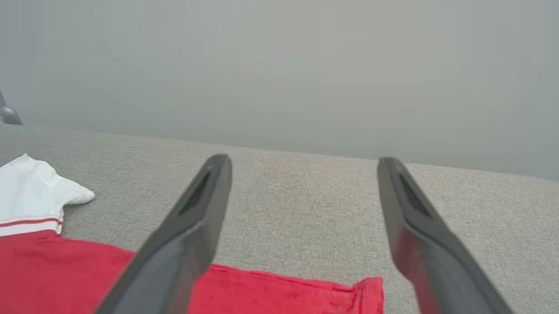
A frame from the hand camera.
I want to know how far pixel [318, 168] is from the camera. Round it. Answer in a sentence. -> From the lens, pixel [318, 168] is about 18in away.
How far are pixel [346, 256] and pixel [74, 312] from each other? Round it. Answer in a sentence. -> The segment joining pixel [346, 256] and pixel [74, 312] has a length of 8in.
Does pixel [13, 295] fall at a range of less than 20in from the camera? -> Yes.
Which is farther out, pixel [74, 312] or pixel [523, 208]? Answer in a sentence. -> Out of pixel [74, 312] and pixel [523, 208], the one further from the camera is pixel [523, 208].
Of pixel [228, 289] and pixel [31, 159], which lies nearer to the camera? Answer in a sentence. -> Of pixel [228, 289] and pixel [31, 159], the one in front from the camera's view is pixel [228, 289].
